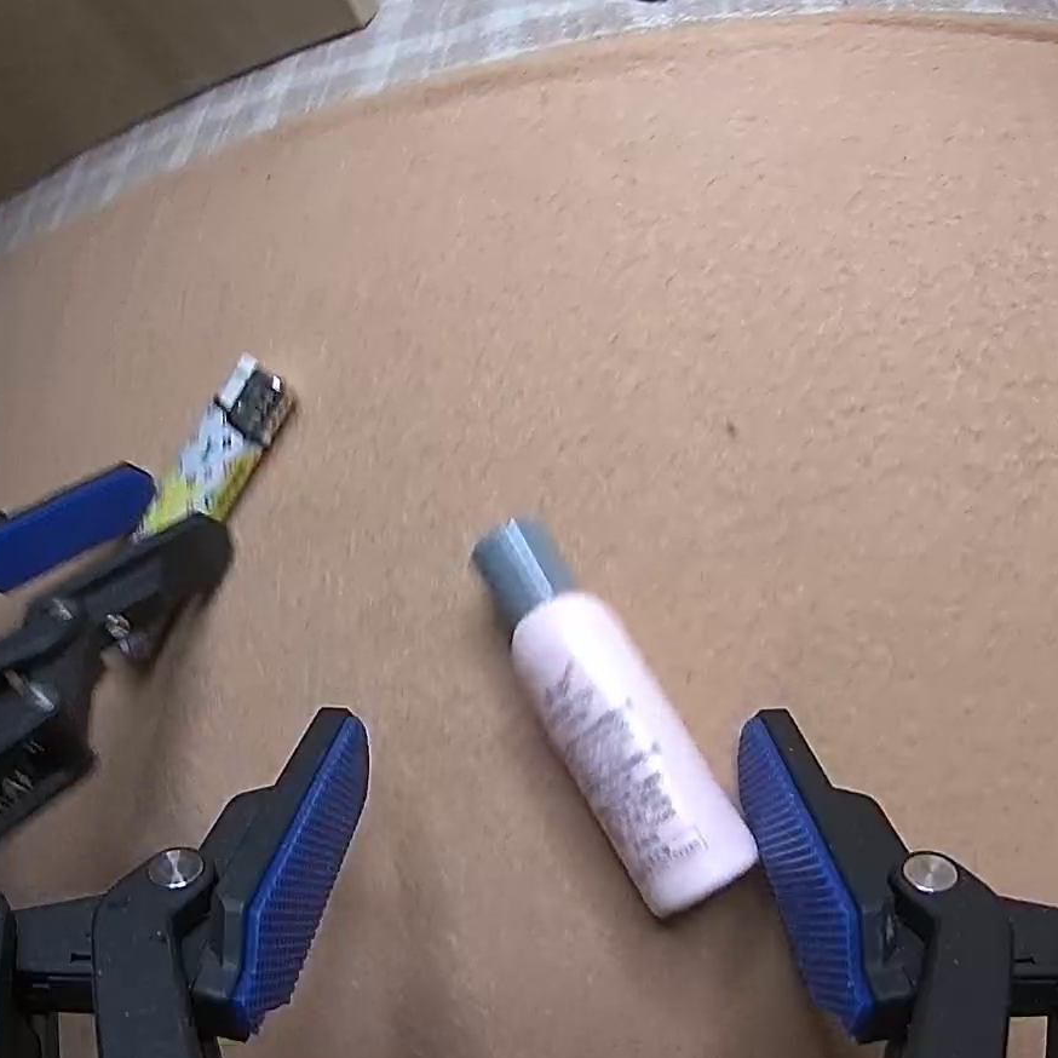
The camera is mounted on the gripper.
Q1. Estimate the pink bottle @ <622, 741>'s real width, not how big it looks in the image.
A1. Approx. 0.8 inches

